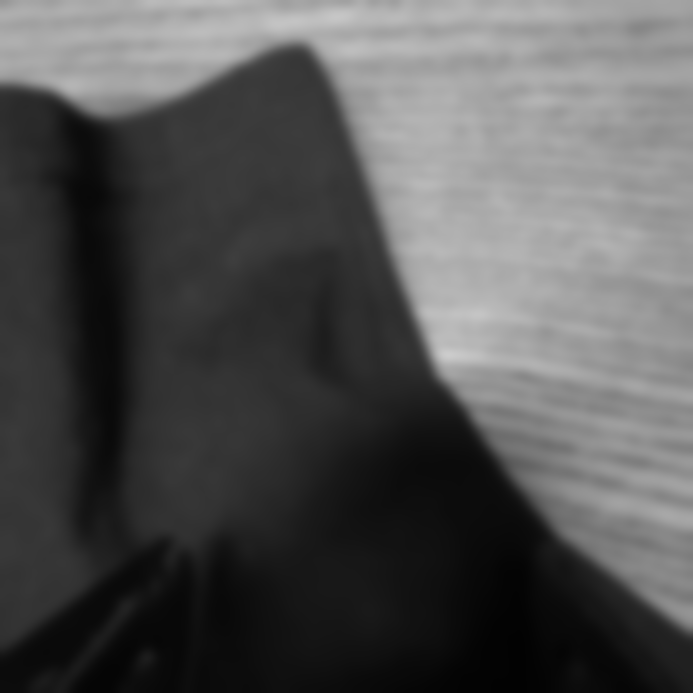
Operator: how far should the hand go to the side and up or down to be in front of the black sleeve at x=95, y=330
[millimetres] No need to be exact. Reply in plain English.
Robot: The horizontal and vertical correction to target the black sleeve at x=95, y=330 is 48mm to the left and 26mm up.
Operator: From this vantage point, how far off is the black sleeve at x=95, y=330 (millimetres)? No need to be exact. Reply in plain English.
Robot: Looking through the camera, the black sleeve at x=95, y=330 is about 114mm away.
